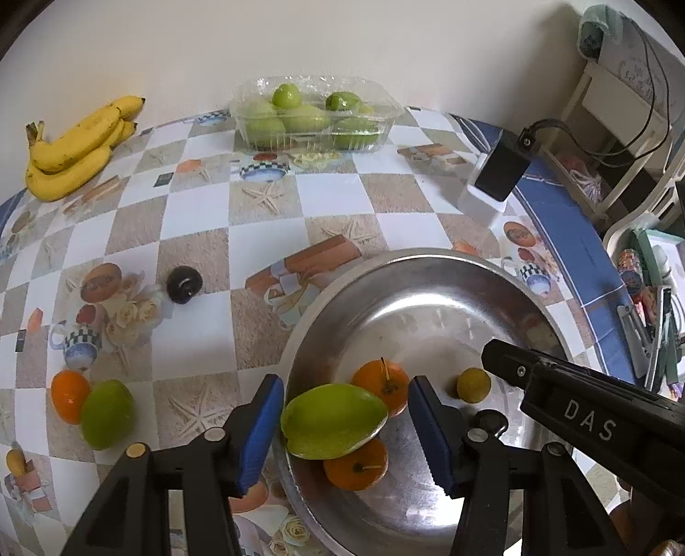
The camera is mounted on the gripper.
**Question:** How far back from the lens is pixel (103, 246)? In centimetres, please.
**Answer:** About 20.2 centimetres.

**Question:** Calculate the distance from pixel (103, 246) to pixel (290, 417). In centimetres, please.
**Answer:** About 24.9 centimetres.

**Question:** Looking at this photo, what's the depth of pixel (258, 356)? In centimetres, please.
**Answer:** About 17.7 centimetres.

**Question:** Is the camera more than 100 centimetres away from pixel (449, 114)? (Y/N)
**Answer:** N.

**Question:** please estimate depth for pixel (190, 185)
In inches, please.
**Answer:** About 9.8 inches.

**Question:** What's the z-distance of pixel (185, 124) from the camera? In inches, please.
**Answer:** About 12.6 inches.

